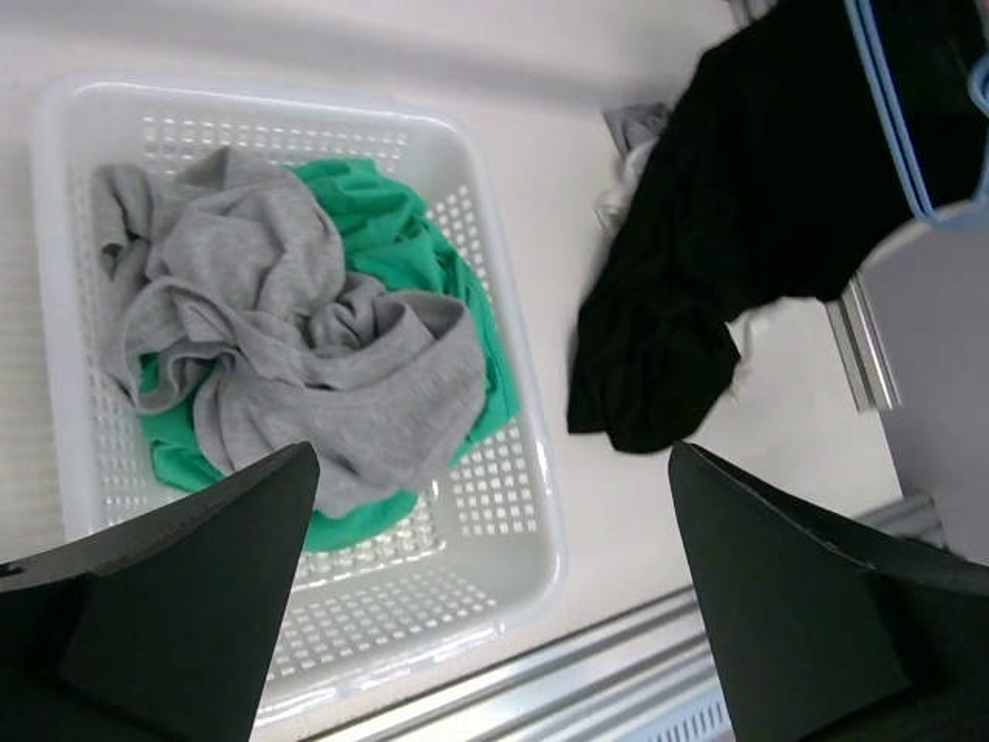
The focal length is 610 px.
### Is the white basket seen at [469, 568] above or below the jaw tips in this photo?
below

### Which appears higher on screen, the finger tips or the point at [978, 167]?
the point at [978, 167]

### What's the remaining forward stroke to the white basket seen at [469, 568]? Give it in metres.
approx. 0.087 m

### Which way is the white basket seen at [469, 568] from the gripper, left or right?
left

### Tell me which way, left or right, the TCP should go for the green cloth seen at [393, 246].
left

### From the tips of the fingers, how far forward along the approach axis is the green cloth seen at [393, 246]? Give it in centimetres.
approx. 22.5 cm

